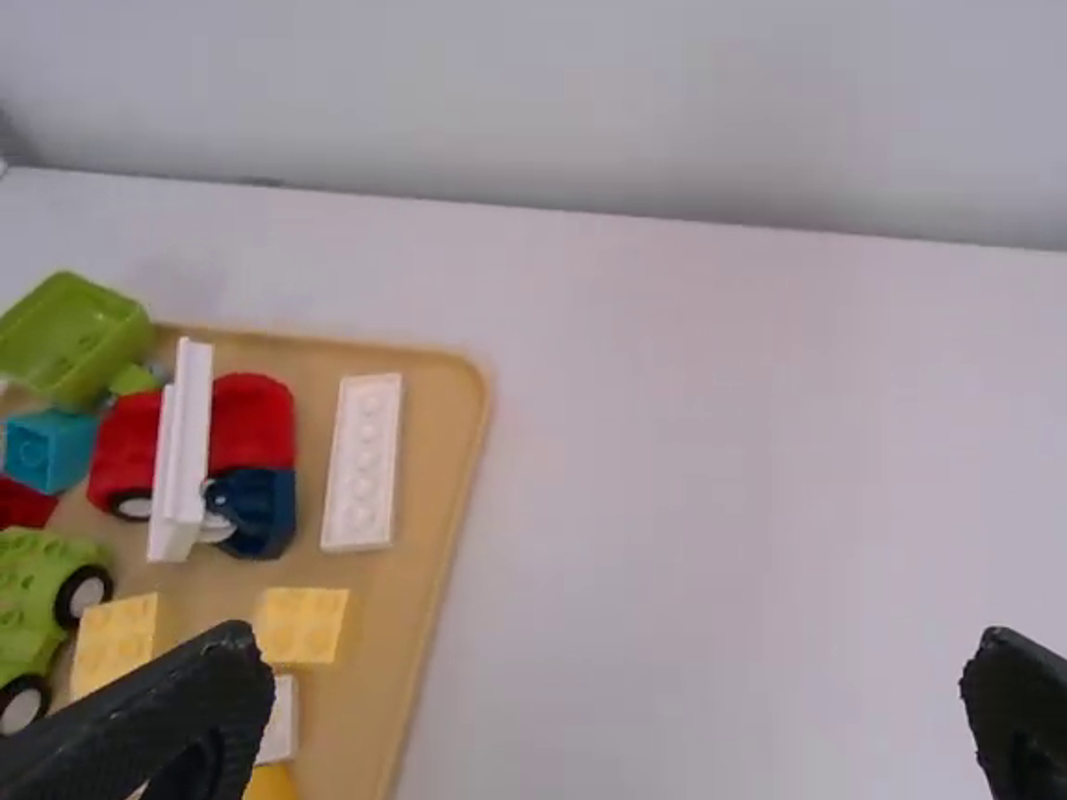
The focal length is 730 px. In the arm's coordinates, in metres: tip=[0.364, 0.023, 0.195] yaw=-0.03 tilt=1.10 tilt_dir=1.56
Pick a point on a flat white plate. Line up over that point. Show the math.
Flat white plate: pixel (362, 464)
Where the gripper would land: below the image
Error right in the image: about -0.132 m
Error up in the image: about 0.161 m
Image right, in the arm's axes = (cos(yaw), sin(yaw)) = (cos(-0.03), sin(-0.03)) = (1.000, -0.030)
Image up, in the arm's axes = (-sin(yaw), cos(yaw)) = (0.030, 1.000)
Move = error right * image right + error up * image up = -0.132 * (1.000, -0.030) + 0.161 * (0.030, 1.000) = (-0.127, 0.165) m
New position = tip + move = (0.364, 0.023) + (-0.127, 0.165) = (0.237, 0.188) m
Distance to move = sqrt((-0.127)^2 + 0.165^2) = 0.208 m
Already lined up (within 0.02 m)? 0.208 >= 0.02, so no
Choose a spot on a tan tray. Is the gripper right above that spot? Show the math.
Tan tray: pixel (424, 528)
Where the gripper would land: below the image
Error right in the image: about -0.099 m
Error up in the image: about 0.132 m
Image right, in the arm's axes = (cos(yaw), sin(yaw)) = (cos(-0.03), sin(-0.03)) = (1.000, -0.030)
Image up, in the arm's axes = (-sin(yaw), cos(yaw)) = (0.030, 1.000)
Move = error right * image right + error up * image up = -0.099 * (1.000, -0.030) + 0.132 * (0.030, 1.000) = (-0.095, 0.135) m
New position = tip + move = (0.364, 0.023) + (-0.095, 0.135) = (0.269, 0.158) m
Distance to move = sqrt((-0.095)^2 + 0.135^2) = 0.165 m
Lined up (within 0.02 m)? 0.165 >= 0.02, so no
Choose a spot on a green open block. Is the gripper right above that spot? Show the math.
Green open block: pixel (73, 338)
Where the gripper would land: below the image
Error right in the image: about -0.296 m
Error up in the image: about 0.228 m
Image right, in the arm's axes = (cos(yaw), sin(yaw)) = (cos(-0.03), sin(-0.03)) = (1.000, -0.030)
Image up, in the arm's axes = (-sin(yaw), cos(yaw)) = (0.030, 1.000)
Move = error right * image right + error up * image up = -0.296 * (1.000, -0.030) + 0.228 * (0.030, 1.000) = (-0.289, 0.237) m
New position = tip + move = (0.364, 0.023) + (-0.289, 0.237) = (0.075, 0.260) m
Distance to move = sqrt((-0.289)^2 + 0.237^2) = 0.374 m
Lined up (within 0.02 m)? 0.374 >= 0.02, so no
